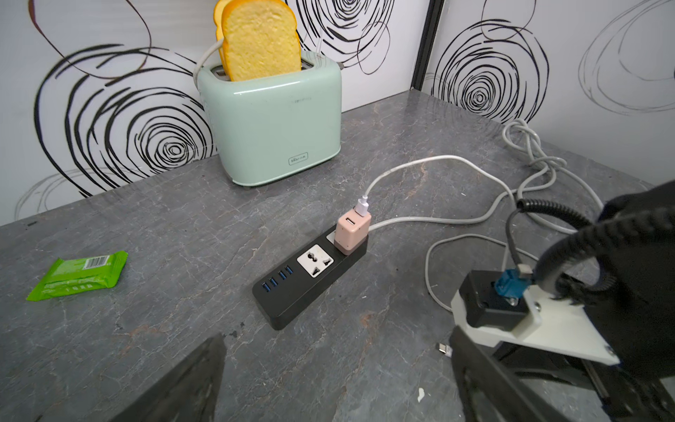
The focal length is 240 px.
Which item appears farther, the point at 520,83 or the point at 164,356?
the point at 520,83

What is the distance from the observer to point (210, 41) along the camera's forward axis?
43.0 centimetres

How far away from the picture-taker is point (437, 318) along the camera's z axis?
280 mm

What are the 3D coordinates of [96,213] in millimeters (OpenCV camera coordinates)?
(-385, 0, 379)

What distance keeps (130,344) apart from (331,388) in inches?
8.62

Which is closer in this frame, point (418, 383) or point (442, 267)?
point (418, 383)

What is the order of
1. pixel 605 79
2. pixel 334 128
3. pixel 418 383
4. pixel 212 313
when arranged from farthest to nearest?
pixel 605 79 → pixel 334 128 → pixel 212 313 → pixel 418 383

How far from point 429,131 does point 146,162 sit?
630 millimetres

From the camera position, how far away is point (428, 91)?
0.825m

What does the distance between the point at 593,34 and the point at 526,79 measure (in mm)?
126

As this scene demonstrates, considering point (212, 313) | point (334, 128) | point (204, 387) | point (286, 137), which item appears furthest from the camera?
point (334, 128)

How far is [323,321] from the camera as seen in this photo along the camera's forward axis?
0.275 m

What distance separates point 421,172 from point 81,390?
54.2cm

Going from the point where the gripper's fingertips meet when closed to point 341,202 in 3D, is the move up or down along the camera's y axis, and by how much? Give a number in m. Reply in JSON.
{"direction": "up", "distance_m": 0.068}

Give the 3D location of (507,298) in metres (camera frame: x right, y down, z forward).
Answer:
(0.121, 0.056, 0.166)

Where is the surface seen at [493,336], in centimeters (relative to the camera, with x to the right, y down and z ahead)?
(10.9, 8.0, 16.3)

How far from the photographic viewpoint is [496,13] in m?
0.606

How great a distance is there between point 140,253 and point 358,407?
33.6cm

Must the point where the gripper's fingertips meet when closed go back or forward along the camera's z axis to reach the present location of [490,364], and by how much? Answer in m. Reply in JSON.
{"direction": "back", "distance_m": 0.022}

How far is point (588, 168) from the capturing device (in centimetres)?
50.0

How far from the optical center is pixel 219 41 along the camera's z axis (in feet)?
1.026

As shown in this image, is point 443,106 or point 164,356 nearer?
point 164,356

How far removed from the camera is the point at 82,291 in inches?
11.31

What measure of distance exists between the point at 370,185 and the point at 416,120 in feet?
1.112

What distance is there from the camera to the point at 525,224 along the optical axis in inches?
15.21

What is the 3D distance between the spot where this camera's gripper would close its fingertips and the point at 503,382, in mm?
56

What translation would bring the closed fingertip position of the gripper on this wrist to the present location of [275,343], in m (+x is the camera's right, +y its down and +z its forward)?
(-0.066, 0.083, 0.162)
